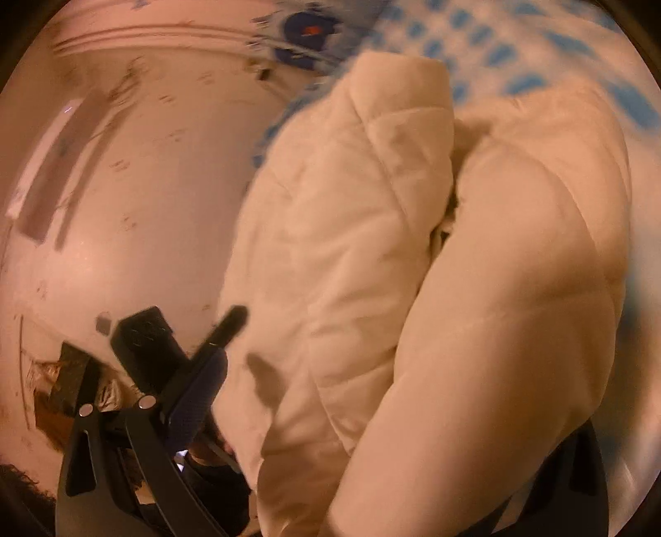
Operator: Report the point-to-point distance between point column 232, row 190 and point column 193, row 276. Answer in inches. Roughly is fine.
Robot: 19 in
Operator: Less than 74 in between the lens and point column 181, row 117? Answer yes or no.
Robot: yes
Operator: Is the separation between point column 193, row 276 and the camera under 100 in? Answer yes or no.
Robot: yes
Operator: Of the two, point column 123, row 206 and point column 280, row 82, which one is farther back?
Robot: point column 280, row 82
